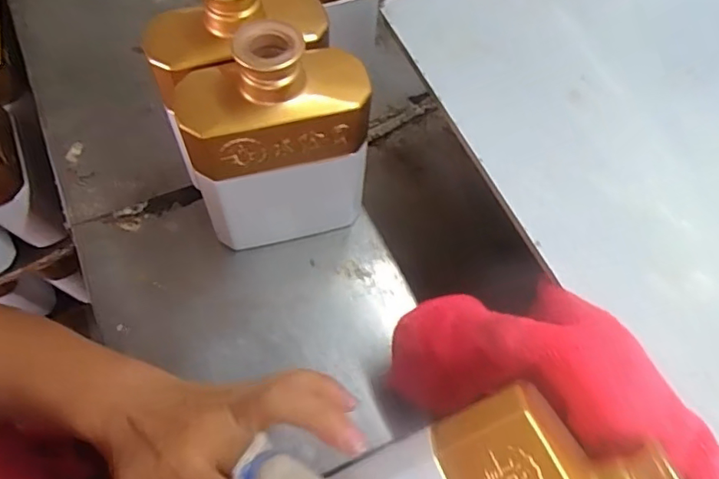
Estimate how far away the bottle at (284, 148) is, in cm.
35.2
